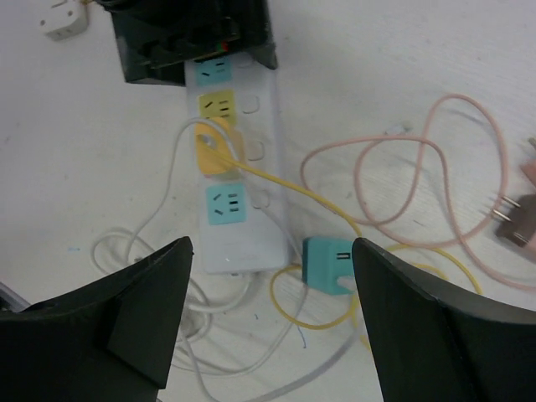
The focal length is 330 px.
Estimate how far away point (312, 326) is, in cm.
29.8
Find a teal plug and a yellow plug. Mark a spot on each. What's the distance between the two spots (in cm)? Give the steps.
Teal plug: pixel (328, 263), depth ≈ 25.6 cm
Yellow plug: pixel (211, 165), depth ≈ 24.8 cm
Offset across the image ≈ 11.7 cm
Depth offset = 25.6 − 24.8 = 0.8 cm
Total distance = √(offset across the image² + depth offset²) = √(11.7² + 0.8²) = 11.7 cm
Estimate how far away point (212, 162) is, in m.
0.247
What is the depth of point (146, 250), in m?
0.337
